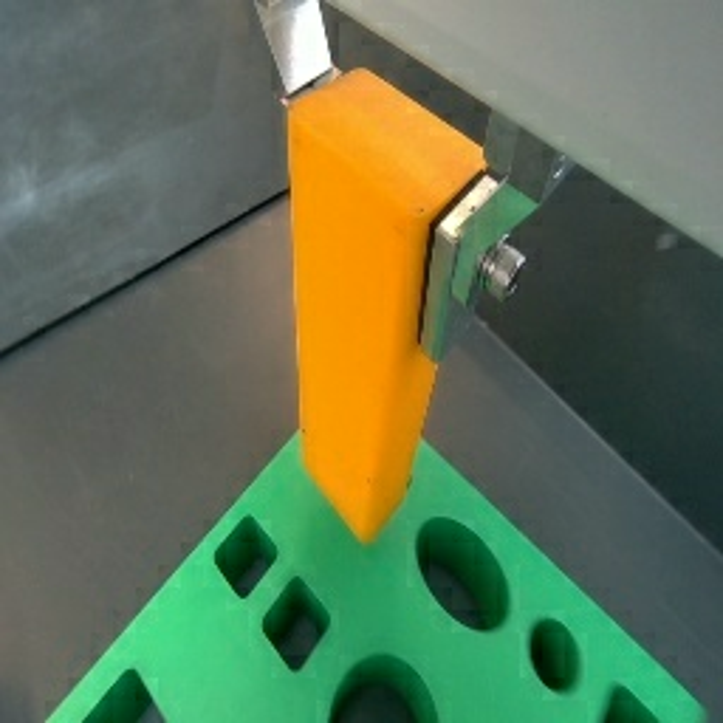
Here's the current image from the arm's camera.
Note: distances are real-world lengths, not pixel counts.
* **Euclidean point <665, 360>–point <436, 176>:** 268 millimeters
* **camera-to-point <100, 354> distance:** 364 millimeters
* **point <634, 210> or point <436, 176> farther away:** point <634, 210>
